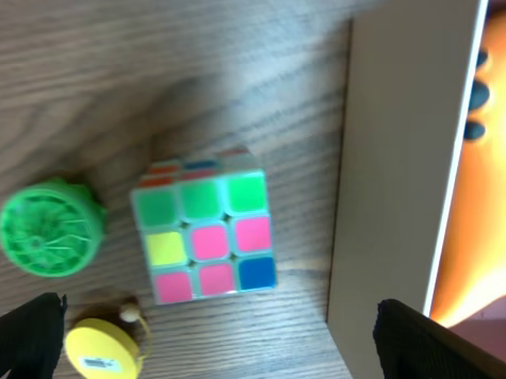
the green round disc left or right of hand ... Left
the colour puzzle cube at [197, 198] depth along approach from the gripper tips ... 57 millimeters
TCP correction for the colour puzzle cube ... 9 millimeters left, 5 millimeters up
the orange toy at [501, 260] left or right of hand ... Right
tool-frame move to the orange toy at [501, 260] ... 125 millimeters right, 24 millimeters down, 53 millimeters forward
